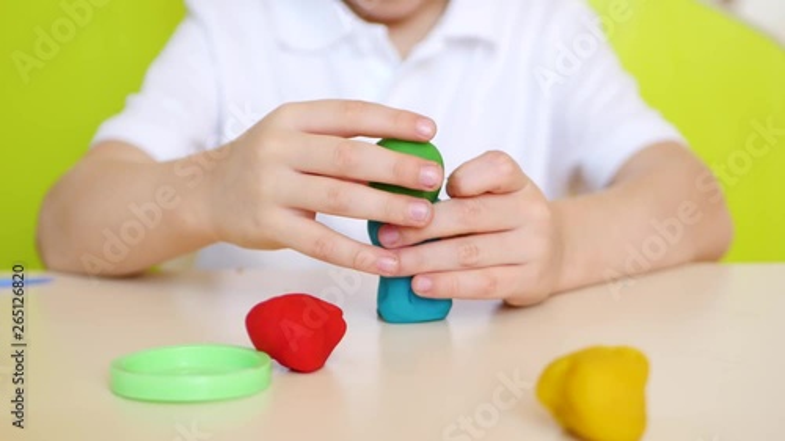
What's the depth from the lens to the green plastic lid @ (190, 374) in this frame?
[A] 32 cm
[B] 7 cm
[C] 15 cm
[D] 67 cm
[D] 67 cm
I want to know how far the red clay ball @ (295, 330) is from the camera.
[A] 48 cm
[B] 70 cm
[B] 70 cm
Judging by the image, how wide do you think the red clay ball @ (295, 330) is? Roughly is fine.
5 cm
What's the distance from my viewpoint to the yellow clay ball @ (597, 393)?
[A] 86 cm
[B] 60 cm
[B] 60 cm
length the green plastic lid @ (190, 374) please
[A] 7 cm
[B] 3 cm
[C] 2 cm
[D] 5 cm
[A] 7 cm
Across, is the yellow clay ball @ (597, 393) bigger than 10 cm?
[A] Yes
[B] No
[B] No
